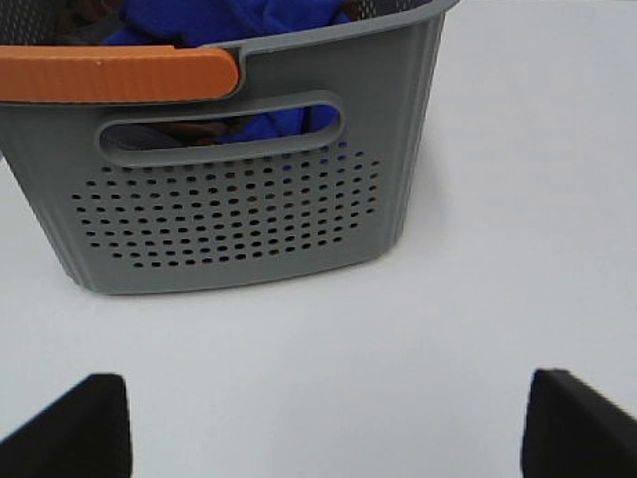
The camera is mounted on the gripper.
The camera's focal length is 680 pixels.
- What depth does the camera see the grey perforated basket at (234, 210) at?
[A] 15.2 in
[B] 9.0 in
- A
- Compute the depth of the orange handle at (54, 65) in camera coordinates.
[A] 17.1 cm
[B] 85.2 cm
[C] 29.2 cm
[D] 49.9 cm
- C
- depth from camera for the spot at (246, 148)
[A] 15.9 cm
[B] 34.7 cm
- B
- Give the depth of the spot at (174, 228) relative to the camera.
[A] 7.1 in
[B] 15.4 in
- B
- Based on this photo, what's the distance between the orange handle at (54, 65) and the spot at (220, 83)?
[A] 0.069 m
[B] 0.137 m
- A
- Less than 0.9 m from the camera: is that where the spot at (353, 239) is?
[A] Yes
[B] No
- A
